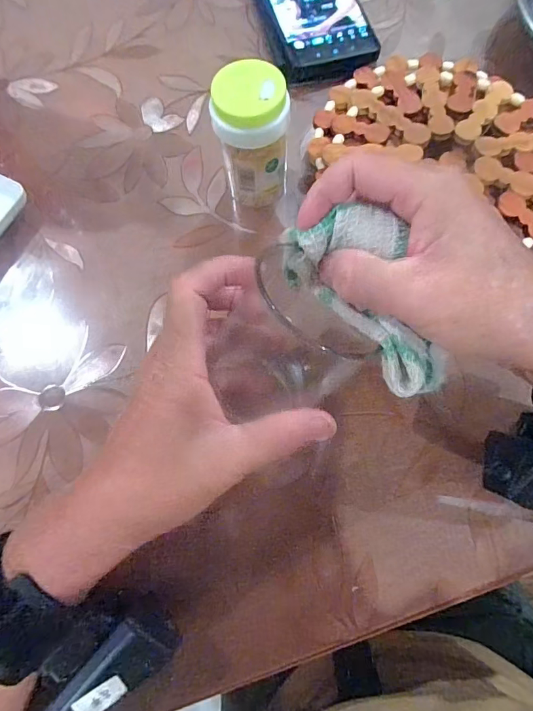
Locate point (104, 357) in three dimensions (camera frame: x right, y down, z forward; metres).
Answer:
(-0.110, 0.002, 0.285)

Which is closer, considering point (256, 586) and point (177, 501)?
point (177, 501)

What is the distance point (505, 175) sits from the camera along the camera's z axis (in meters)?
0.278

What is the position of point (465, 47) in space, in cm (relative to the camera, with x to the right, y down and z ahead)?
(16.8, -26.1, 35.7)

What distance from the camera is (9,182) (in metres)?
0.307

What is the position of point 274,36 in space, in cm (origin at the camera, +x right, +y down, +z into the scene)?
(0.7, -26.8, 35.4)

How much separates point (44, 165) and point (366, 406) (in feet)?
0.999

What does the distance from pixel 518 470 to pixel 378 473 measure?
3.21 inches

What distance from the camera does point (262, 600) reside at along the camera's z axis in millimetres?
236

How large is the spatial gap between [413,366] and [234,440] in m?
0.087

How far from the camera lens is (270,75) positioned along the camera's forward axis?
0.243 meters

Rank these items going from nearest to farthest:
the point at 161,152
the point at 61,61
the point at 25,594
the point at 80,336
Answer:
the point at 25,594 < the point at 80,336 < the point at 161,152 < the point at 61,61

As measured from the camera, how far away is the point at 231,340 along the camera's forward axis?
9.88 inches

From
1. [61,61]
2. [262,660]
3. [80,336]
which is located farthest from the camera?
[61,61]

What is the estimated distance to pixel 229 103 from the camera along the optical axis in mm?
241

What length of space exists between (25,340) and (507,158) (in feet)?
1.143

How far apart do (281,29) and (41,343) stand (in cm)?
31.5

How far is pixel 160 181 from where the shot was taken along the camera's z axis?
0.325 m

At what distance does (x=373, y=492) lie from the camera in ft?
0.823

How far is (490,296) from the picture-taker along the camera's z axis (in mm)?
162

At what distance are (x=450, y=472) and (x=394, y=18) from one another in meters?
0.391

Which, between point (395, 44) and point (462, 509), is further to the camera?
point (395, 44)
